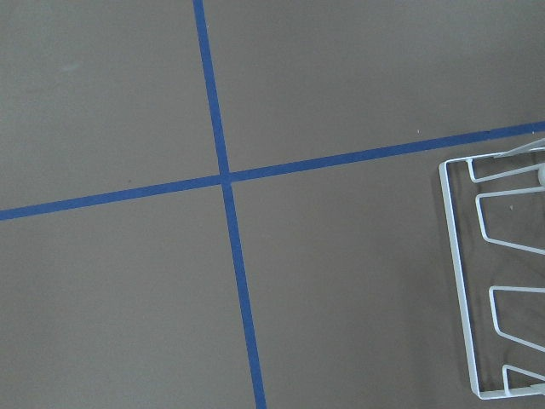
Find the depth of the cup holder at x=460, y=281. No need to be exact. Tell me briefly.

387 millimeters or so.

Can you estimate how far point x=116, y=281 is from the cup holder at x=460, y=281? No need to be exact. Tell me briefly.

Around 344 millimeters, point to point.

Point x=192, y=12 and point x=169, y=101: distance? No need to be exact. Answer in a sentence.

I'd say 98 millimeters.

depth from camera for point x=169, y=101
No need to be exact. Tell me briefly.

Around 411 millimeters.

Depth reading at point x=87, y=175? No need to be exact. Answer in a sentence.

It's 410 millimeters away.

